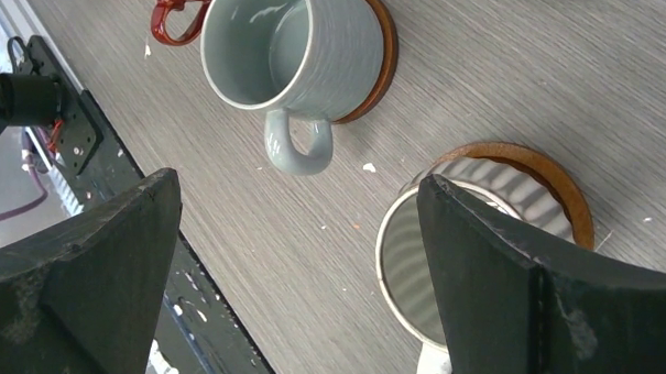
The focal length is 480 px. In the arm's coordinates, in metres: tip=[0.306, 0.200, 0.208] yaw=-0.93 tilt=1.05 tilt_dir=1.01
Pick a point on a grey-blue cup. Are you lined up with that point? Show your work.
Grey-blue cup: pixel (270, 32)
Going straight down, the gripper lands at: (462, 167)
Error right in the picture ≈ -0.137 m
Error up in the picture ≈ 0.104 m
Picture right, in the arm's axes = (cos(yaw), sin(yaw)) = (cos(-0.93), sin(-0.93)) = (0.598, -0.802)
Picture up, in the arm's axes = (-sin(yaw), cos(yaw)) = (0.802, 0.598)
Move = error right × picture right + error up × picture up = -0.137 × (0.598, -0.802) + 0.104 × (0.802, 0.598) = (0.001, 0.172) m
New position = tip + move = (0.306, 0.200) + (0.001, 0.172) = (0.307, 0.372) m
Distance to move = √(0.001² + 0.172²) = 0.172 m
Lined up (within 0.02 m)? 0.172 ≥ 0.02, so no
